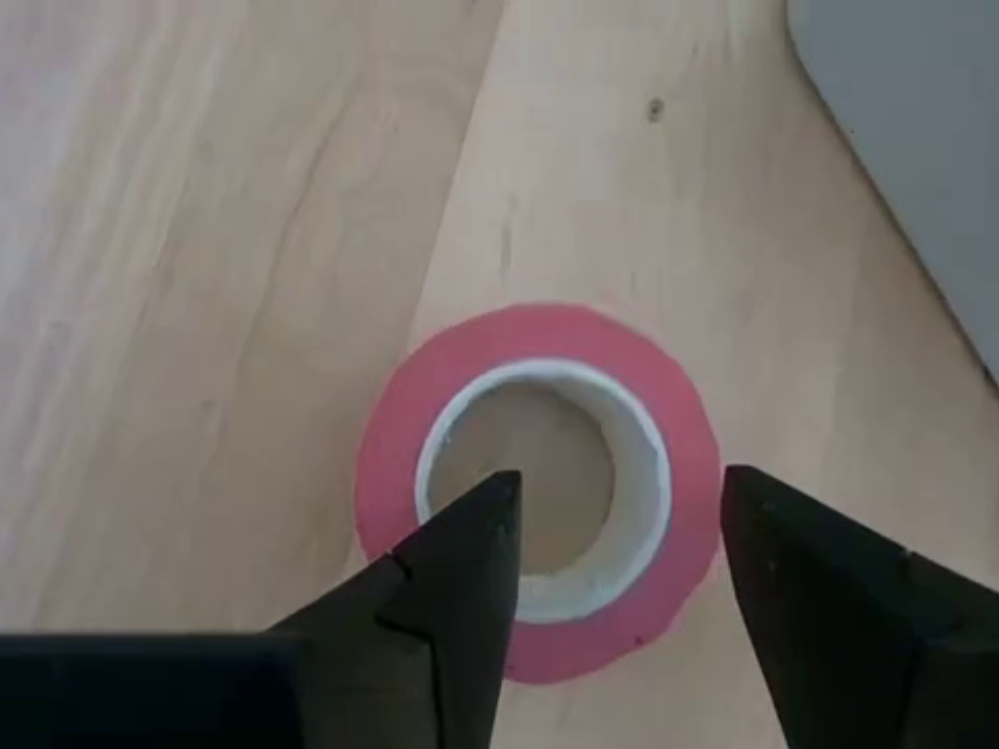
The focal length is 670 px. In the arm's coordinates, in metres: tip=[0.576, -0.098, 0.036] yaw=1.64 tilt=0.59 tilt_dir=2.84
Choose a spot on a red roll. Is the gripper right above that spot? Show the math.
Red roll: at (600, 606)
Spot straight below the gripper: (582, 493)
Error right in the picture ≈ -0.002 m
Error up in the picture ≈ -0.019 m
Picture right, in the arm's axes = (cos(yaw), sin(yaw)) = (cos(1.64), sin(1.64)) = (-0.069, 0.998)
Picture up, in the arm's axes = (-sin(yaw), cos(yaw)) = (-0.998, -0.069)
Move = error right · picture right + error up · picture up = -0.002 · (-0.069, 0.998) + (-0.019) · (-0.998, -0.069) = (0.019, -0.001) m
Goal = tip + move = (0.576, -0.098) + (0.019, -0.001) = (0.595, -0.099) m
Distance to move = √(0.019² + (-0.001)²) = 0.019 m
Lined up (within 0.02 m)? 0.019 < 0.02, so yes
